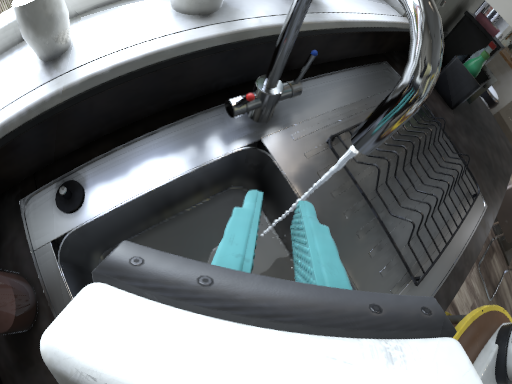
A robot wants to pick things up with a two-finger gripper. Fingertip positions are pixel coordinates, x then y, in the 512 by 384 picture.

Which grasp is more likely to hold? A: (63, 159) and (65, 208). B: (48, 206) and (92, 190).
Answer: B

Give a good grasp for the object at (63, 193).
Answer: [[56, 215], [83, 177]]

